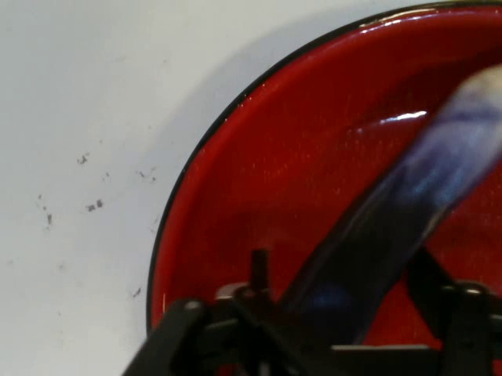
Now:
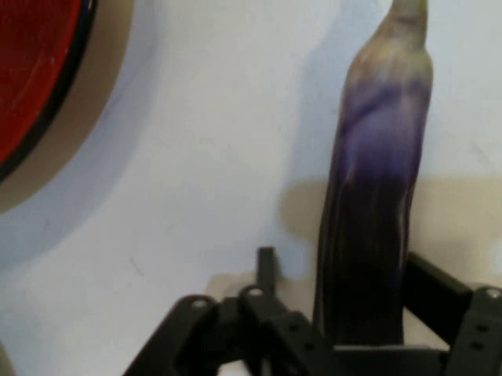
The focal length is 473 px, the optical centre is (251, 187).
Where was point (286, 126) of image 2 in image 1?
out of view
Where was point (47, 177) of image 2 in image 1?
out of view
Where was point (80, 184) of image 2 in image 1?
out of view
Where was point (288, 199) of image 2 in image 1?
out of view
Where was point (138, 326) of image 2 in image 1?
out of view
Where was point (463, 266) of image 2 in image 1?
out of view
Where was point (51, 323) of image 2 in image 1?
out of view
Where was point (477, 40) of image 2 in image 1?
out of view
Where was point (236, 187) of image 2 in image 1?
out of view
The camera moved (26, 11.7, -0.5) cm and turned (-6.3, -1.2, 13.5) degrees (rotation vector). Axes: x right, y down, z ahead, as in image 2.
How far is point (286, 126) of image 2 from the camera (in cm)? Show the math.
In image 1: out of view, so can't triangulate
Estimated depth ≈ 19.7 cm
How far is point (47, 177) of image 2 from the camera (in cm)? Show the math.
In image 1: out of view, so can't triangulate
Estimated depth ≈ 22.2 cm
